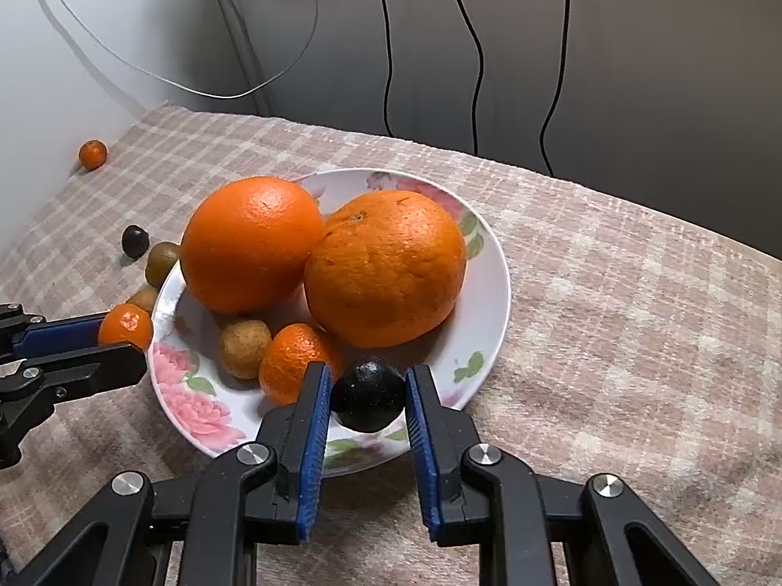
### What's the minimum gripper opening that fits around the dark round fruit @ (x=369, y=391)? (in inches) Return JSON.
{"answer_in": 0.9}

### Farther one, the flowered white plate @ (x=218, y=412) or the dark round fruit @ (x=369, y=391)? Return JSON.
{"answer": "flowered white plate"}

